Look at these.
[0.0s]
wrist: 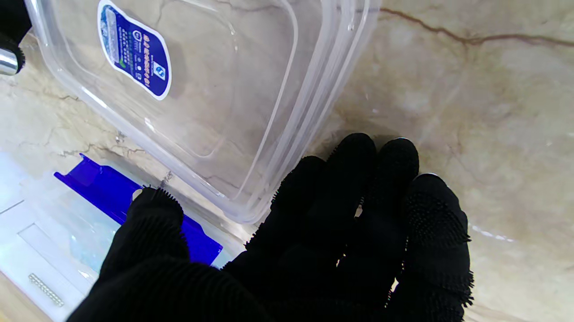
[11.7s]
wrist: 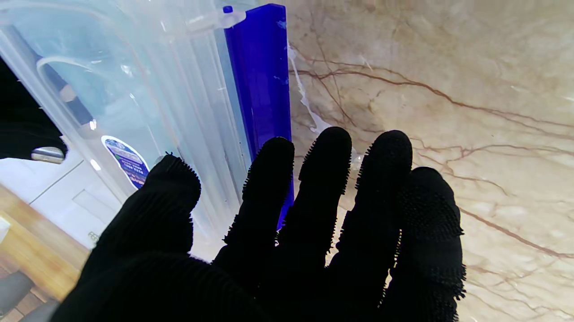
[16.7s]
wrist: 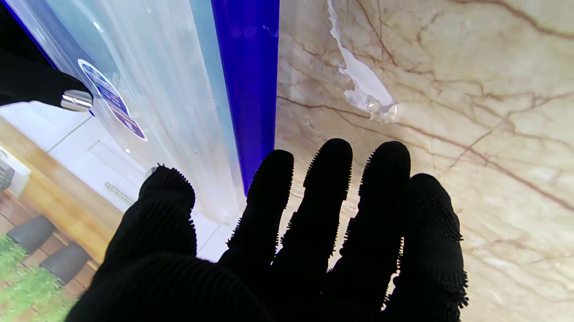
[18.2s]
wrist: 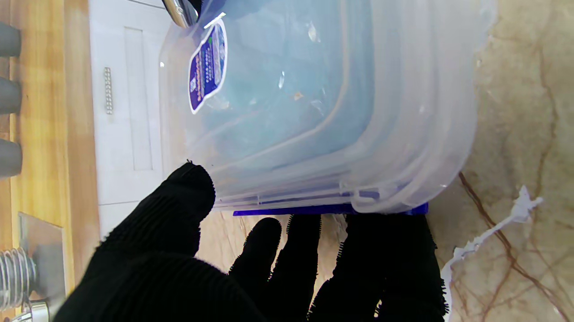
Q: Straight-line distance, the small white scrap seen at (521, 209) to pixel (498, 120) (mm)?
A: 34
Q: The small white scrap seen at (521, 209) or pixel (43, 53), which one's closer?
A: small white scrap seen at (521, 209)
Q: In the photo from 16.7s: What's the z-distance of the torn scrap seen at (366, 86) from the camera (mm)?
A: 130
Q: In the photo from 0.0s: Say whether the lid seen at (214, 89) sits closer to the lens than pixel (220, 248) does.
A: Yep.
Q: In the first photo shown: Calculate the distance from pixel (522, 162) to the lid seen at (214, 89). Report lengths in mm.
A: 135
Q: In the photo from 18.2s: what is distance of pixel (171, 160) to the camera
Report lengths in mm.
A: 429
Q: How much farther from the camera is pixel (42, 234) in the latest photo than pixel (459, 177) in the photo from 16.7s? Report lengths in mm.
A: 175
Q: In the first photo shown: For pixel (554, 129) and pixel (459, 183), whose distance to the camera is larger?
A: pixel (459, 183)
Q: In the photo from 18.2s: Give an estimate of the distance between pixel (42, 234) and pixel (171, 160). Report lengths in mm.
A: 193
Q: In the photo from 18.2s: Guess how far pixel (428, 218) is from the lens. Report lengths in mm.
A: 114
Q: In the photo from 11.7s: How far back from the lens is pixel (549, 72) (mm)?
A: 86
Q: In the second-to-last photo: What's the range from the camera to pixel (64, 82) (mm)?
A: 155
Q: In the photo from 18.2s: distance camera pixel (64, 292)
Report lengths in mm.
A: 316
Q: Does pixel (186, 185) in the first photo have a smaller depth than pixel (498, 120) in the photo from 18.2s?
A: Nope.
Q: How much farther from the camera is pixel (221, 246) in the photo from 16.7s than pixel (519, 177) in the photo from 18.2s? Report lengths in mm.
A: 362
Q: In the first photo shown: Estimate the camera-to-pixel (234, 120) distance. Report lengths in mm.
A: 136
